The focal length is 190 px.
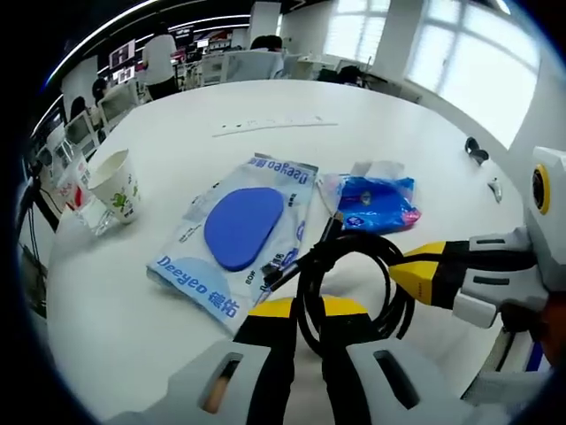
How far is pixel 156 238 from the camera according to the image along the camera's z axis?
6.93 inches

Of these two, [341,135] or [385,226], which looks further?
[341,135]

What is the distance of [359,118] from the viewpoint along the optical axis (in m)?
0.48

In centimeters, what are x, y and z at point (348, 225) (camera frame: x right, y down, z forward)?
(5.3, 0.8, 20.6)

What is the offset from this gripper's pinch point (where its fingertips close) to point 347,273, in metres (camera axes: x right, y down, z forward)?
(0.051, 0.007, 0.062)

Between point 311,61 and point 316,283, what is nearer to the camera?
point 316,283

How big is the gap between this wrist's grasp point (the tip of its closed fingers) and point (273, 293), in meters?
0.05

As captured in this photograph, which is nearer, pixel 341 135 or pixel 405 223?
pixel 405 223

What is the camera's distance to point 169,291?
5.67 inches

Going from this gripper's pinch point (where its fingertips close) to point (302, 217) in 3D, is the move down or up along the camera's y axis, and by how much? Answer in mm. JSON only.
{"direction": "up", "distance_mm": 51}

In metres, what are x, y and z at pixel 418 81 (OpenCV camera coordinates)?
(1.571, -1.816, 1.623)

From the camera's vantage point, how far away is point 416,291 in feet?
0.35

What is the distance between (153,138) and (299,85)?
63.9cm

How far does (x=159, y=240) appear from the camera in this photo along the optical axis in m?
0.17

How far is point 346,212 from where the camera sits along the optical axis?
219mm

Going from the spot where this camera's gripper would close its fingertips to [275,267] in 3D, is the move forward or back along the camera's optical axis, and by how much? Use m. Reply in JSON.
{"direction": "forward", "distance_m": 0.048}

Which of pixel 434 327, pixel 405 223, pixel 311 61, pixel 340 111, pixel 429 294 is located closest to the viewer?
pixel 429 294

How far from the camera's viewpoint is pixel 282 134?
1.147 ft

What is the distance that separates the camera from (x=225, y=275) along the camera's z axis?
0.16 m

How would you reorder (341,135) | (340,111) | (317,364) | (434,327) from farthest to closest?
(340,111) → (341,135) → (434,327) → (317,364)

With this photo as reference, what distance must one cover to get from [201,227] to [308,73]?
9.987 feet

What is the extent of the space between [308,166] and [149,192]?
0.24 metres

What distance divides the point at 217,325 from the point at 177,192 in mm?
188

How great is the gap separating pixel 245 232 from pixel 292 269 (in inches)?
3.27

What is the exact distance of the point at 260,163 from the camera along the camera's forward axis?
0.25 meters

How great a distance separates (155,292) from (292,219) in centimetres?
17.8

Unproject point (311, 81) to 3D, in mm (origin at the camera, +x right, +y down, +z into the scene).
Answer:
(55, -701, 780)
